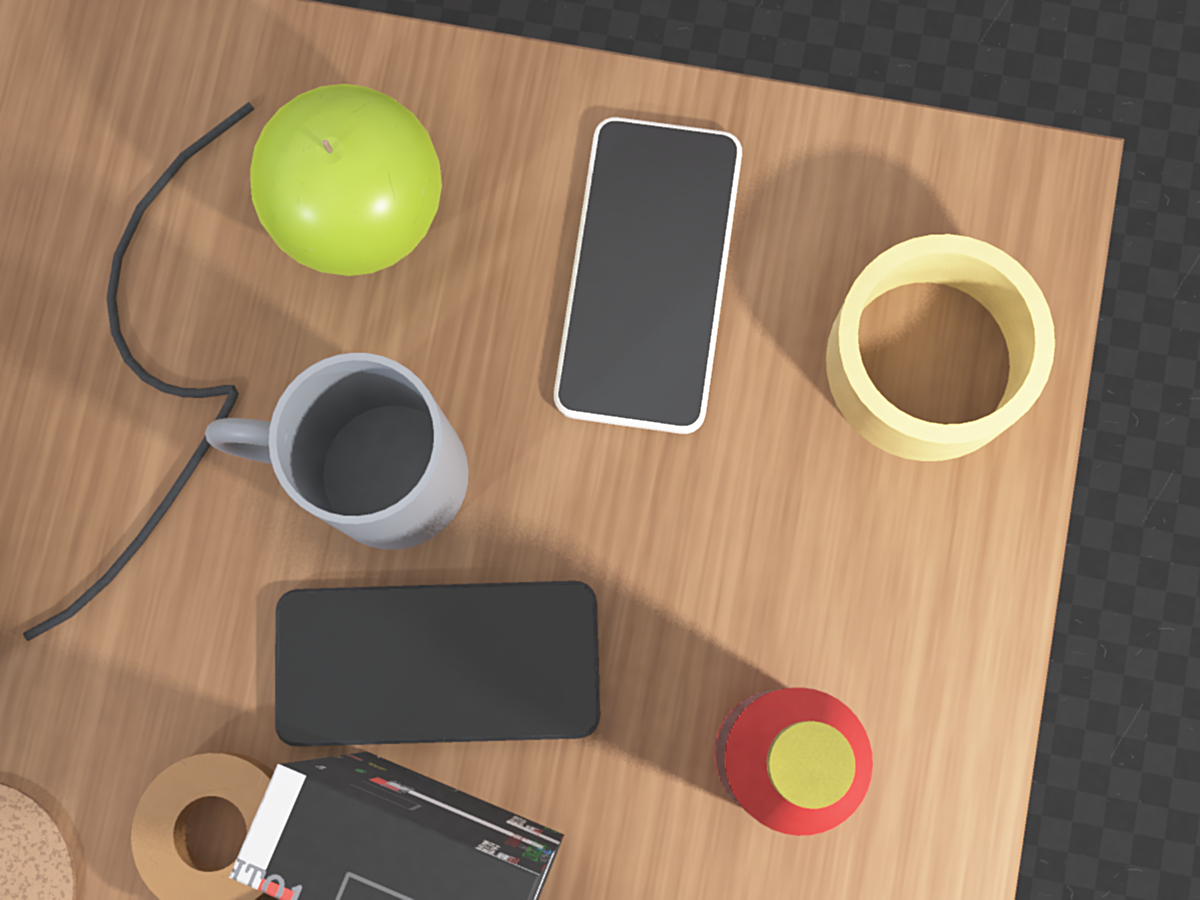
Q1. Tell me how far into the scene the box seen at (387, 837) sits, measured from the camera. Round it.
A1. About 0.52 m.

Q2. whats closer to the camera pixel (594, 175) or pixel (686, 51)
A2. Pixel (594, 175) is closest.

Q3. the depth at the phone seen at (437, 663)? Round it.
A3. About 0.70 m.

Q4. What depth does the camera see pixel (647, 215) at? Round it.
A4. Depth: 0.73 m.

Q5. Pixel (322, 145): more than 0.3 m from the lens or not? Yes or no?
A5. yes

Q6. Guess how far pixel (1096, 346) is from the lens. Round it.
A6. Maybe 1.52 m.

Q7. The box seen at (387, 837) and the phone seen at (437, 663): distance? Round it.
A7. Around 0.18 m, point to point.

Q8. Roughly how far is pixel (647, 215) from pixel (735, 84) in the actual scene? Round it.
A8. I get 0.08 m.

